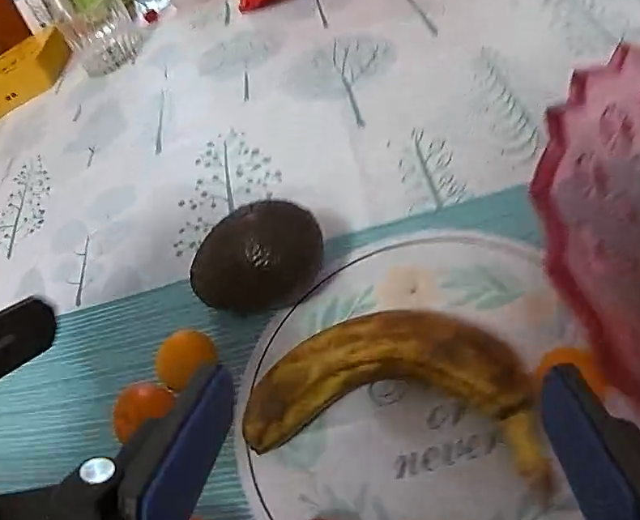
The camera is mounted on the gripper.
Tell me how far into the scene the point at (305, 282) sits, measured from the camera.
25.4 centimetres
How far off is the point at (6, 270) from whoever took this picture?
37.0 centimetres
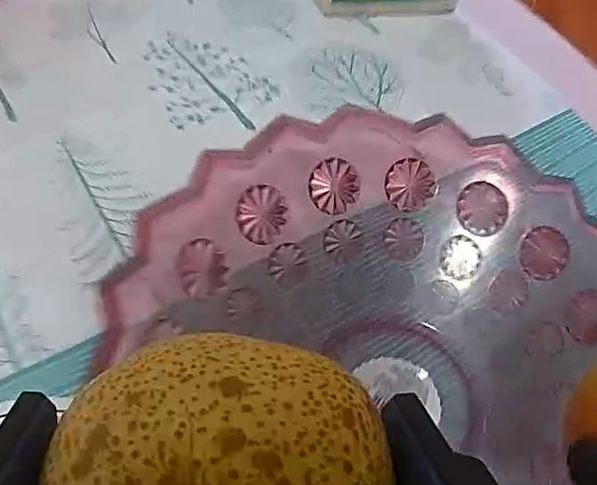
Tell me how far into the scene the point at (458, 90) sits, measured from the camera.
41.7 centimetres
How far off is the point at (269, 87) from whoever took this picture?
38.8 centimetres
